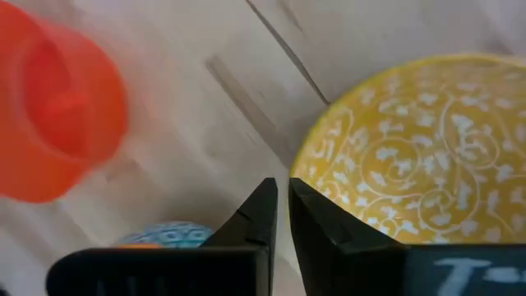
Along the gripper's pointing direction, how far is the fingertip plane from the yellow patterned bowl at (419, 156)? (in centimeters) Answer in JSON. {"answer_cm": 4.0}
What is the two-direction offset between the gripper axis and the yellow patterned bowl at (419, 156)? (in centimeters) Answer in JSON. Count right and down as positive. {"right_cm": 7.6, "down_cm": 0.0}
